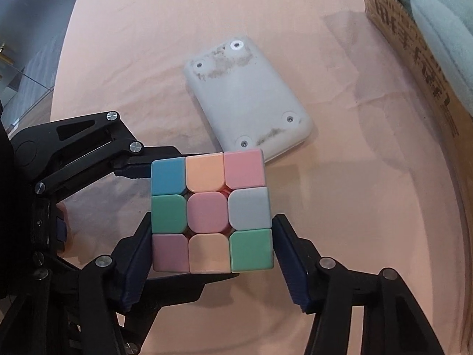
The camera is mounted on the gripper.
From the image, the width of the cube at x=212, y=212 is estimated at 1.9 cm.
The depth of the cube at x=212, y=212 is 10.4 cm.
